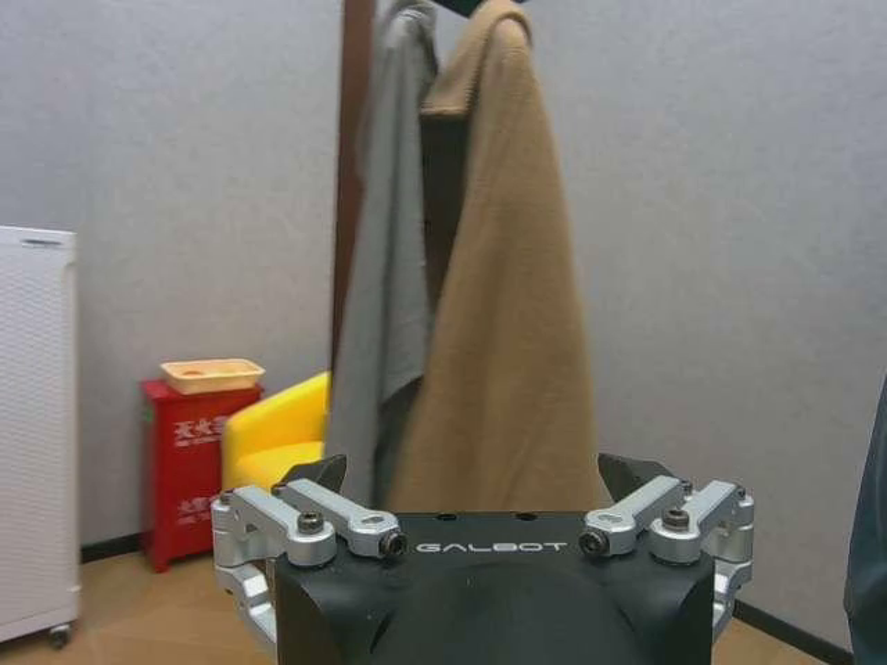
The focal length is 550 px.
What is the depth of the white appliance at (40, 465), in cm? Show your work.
Actual size ≈ 105.2 cm
Edges: (40, 229), (40, 631)
Apparent size = 631 - 229 = 402 px
Depth = focal length × actual size / apparent size = 550 × 105.2 / 402 = 143.9 cm
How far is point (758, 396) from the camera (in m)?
1.578
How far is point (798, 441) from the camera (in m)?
1.498
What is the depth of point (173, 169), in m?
1.730
